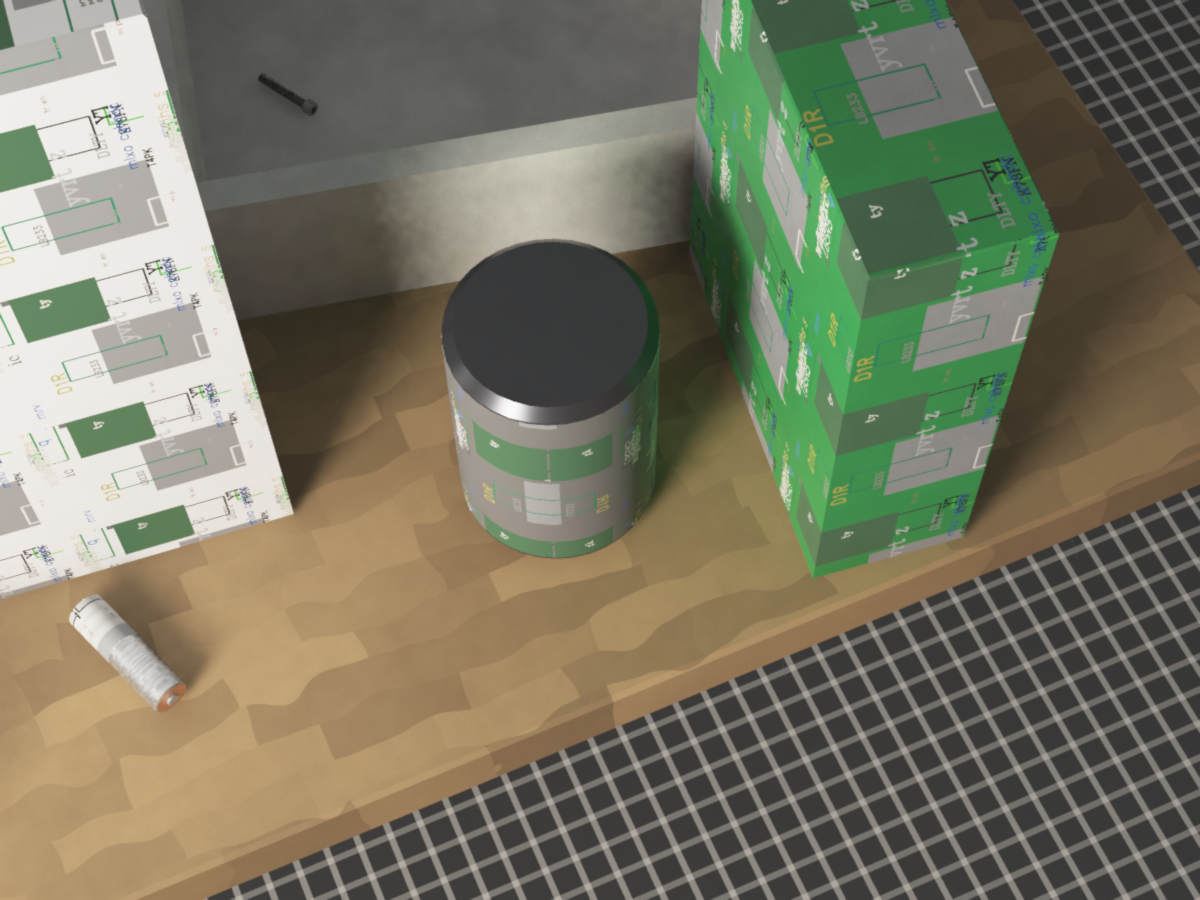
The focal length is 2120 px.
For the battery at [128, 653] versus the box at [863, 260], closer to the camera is the box.
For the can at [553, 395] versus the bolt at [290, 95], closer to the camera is the can.
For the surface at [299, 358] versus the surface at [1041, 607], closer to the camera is the surface at [299, 358].
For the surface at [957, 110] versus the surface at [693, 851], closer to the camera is the surface at [957, 110].
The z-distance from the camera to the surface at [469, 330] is 72 centimetres.
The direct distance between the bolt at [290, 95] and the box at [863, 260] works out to 36 centimetres.
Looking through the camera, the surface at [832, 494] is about 73 centimetres away.
